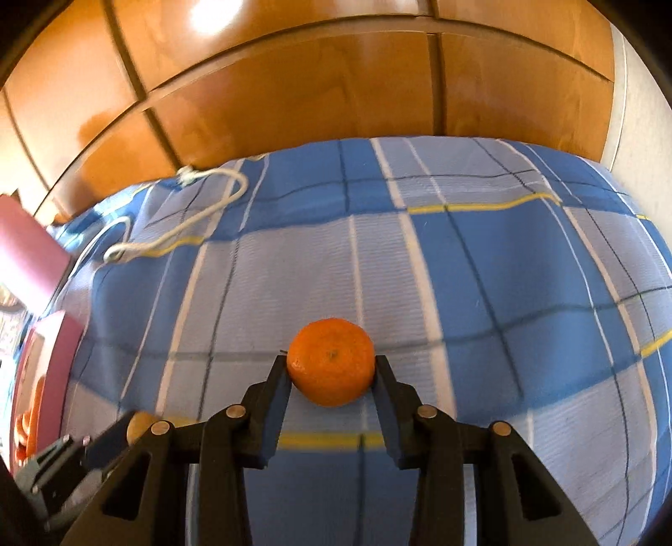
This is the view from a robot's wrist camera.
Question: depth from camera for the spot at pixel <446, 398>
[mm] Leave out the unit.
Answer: 109

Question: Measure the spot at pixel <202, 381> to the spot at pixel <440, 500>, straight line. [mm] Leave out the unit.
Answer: 144

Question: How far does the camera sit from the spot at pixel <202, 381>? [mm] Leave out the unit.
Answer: 140

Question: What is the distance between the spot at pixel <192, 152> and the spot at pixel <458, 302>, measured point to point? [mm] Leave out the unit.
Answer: 388

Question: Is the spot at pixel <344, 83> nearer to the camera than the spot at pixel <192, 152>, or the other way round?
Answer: spot at pixel <344, 83>

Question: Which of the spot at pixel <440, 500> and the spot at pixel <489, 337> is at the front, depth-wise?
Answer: spot at pixel <440, 500>

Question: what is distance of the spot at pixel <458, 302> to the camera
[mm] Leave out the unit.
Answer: 137

